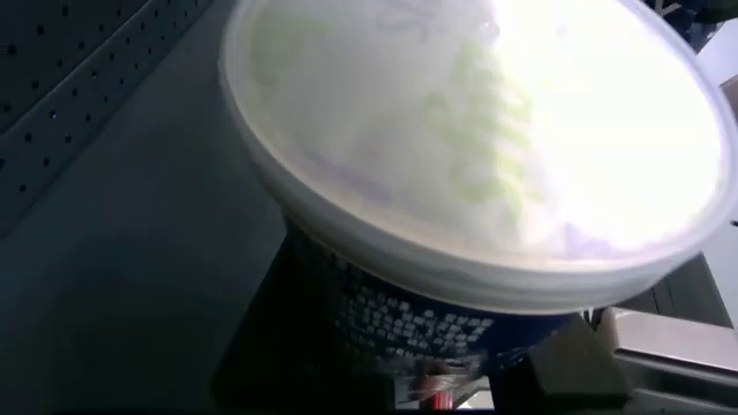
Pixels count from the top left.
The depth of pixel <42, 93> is 26.5 cm.
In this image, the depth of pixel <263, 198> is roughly 29.6 cm.
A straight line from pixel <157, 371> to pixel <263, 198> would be 13.6 cm long.
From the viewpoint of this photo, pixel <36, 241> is 25.2 cm away.
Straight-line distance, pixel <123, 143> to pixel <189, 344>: 19.0 cm.
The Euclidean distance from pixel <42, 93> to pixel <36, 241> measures 10.5 cm.
